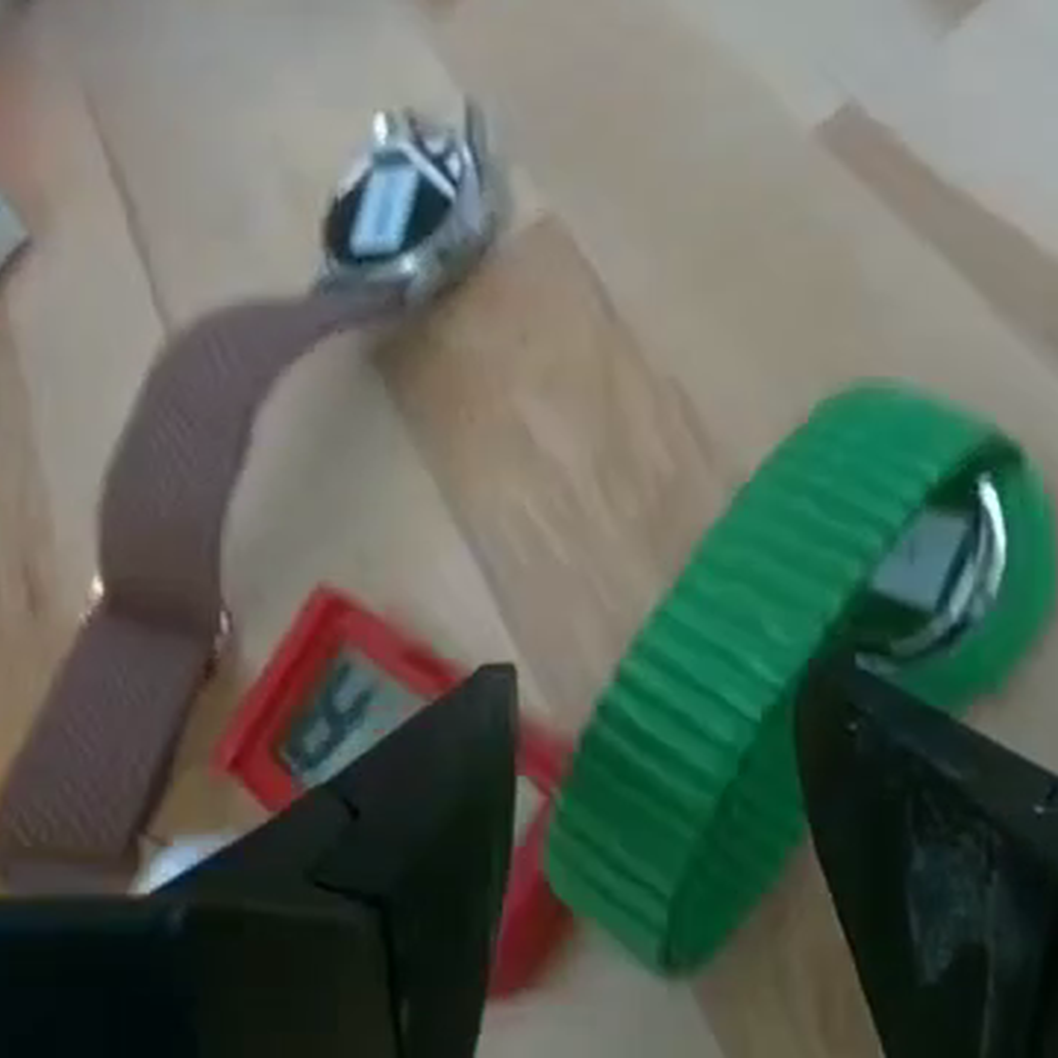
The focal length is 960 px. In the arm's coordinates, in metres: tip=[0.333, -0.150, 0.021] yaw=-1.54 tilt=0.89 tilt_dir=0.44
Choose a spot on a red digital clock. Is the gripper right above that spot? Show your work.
Red digital clock: at (354, 674)
Where the gripper would land: (667, 704)
Error right in the image ≈ -0.062 m
Error up in the image ≈ 0.017 m
Image right, in the arm's axes = (cos(yaw), sin(yaw)) = (cos(-1.54), sin(-1.54)) = (0.031, -1.000)
Image up, in the arm's axes = (-sin(yaw), cos(yaw)) = (1.000, 0.031)
Move = error right * image right + error up * image up = -0.062 * (0.031, -1.000) + 0.017 * (1.000, 0.031) = (0.015, 0.063) m
Target = tip + move = (0.333, -0.150) + (0.015, 0.063) = (0.348, -0.087) m
Distance to move = sqrt(0.015^2 + 0.063^2) = 0.065 m
Lined up (within 0.02 m)? 0.065 >= 0.02, so no
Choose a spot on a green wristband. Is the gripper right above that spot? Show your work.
Green wristband: at (674, 836)
Where the gripper would land: (667, 704)
Error right in the image ≈ 0.002 m
Error up in the image ≈ -0.015 m
Image right, in the arm's axes = (cos(yaw), sin(yaw)) = (cos(-1.54), sin(-1.54)) = (0.031, -1.000)
Image up, in the arm's axes = (-sin(yaw), cos(yaw)) = (1.000, 0.031)
Move = error right * image right + error up * image up = 0.002 * (0.031, -1.000) + (-0.015) * (1.000, 0.031) = (-0.015, -0.002) m
Target = tip + move = (0.333, -0.150) + (-0.015, -0.002) = (0.318, -0.152) m
Distance to move = sqrt((-0.015)^2 + (-0.002)^2) = 0.015 m
Lined up (within 0.02 m)? 0.015 < 0.02, so yes
